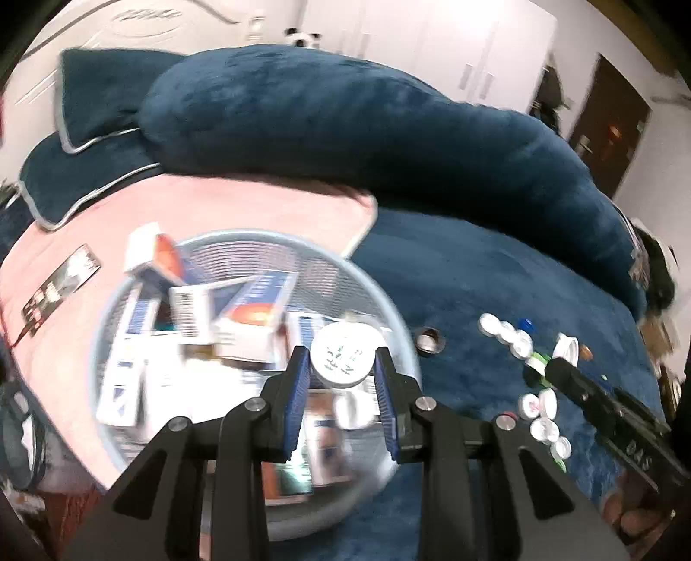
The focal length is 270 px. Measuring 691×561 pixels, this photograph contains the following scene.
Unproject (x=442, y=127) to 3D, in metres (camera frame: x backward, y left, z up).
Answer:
(-0.403, -0.180, 0.292)

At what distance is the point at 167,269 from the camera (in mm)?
154

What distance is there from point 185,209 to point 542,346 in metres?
0.635

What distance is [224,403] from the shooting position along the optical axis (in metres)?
0.137

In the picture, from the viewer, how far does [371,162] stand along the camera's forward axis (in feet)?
1.522

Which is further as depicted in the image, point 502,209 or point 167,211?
point 502,209

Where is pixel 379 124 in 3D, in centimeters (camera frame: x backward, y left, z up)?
(-41.4, -6.2, 28.9)

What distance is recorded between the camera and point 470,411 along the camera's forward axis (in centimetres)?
24.5

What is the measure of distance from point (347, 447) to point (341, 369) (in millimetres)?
73

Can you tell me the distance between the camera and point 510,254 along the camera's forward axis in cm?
52.7

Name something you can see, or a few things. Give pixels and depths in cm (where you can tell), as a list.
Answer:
- pale blue mesh basket [258,241]
- pink blanket [207,202]: 41.3 cm
- small metal ring [427,339]
- long dark blue bolster [367,125]: 41.6 cm

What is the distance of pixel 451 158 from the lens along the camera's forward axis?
0.440m

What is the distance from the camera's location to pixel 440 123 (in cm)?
40.0

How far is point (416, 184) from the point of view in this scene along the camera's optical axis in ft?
1.642

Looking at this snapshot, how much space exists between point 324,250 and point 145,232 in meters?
0.168

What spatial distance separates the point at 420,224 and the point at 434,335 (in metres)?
0.300

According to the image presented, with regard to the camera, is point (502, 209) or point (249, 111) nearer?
point (249, 111)
